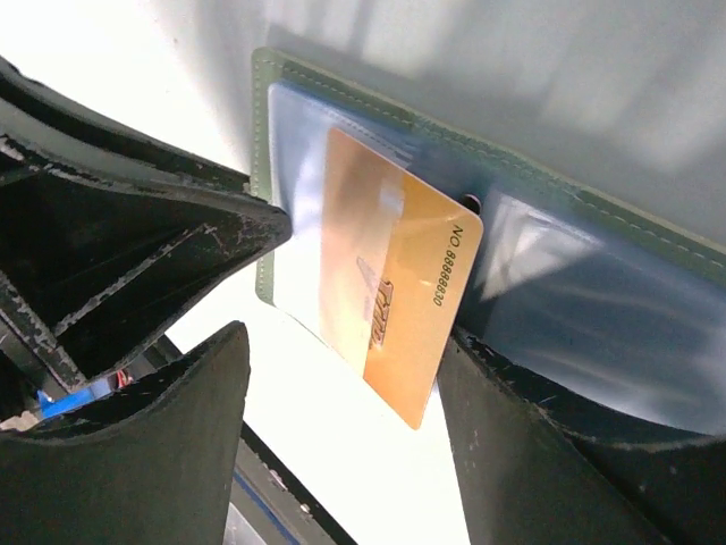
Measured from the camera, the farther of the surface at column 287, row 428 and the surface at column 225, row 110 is the surface at column 287, row 428.
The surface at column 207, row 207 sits 139 mm from the camera.
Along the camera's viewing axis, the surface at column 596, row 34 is 93 mm out.
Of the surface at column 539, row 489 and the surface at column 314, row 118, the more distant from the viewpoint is the surface at column 314, row 118.
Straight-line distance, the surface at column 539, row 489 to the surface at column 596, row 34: 81 mm.
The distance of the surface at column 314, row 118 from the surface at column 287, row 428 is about 187 mm.
